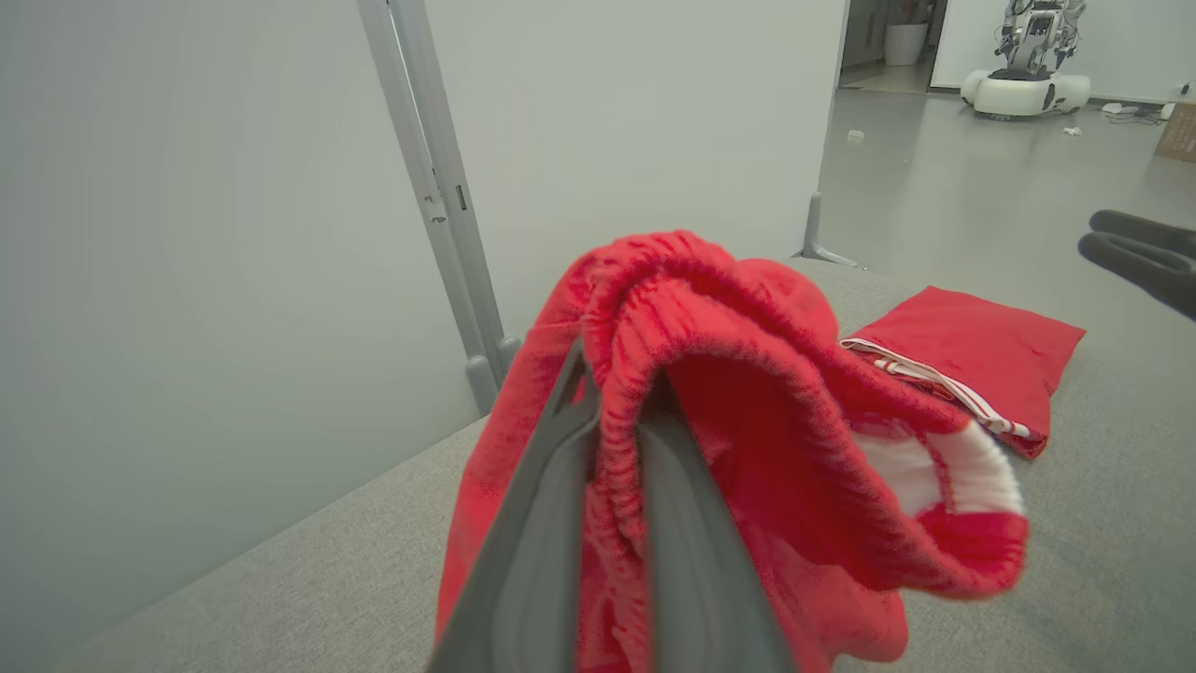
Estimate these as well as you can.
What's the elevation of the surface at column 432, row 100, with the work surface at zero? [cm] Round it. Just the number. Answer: 25
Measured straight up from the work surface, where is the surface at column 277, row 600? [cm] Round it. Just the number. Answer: 0
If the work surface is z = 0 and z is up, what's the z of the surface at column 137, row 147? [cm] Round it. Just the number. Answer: 25
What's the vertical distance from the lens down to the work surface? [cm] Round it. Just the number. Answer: 30
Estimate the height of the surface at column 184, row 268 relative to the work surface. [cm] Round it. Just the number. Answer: 13
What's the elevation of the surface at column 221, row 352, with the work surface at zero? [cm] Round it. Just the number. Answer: 3
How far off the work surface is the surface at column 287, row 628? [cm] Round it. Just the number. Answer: 0
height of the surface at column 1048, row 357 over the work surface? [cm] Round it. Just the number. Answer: 2
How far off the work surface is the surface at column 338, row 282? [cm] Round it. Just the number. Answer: 6
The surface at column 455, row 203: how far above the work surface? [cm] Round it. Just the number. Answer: 12
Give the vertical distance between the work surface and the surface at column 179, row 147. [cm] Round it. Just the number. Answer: 25
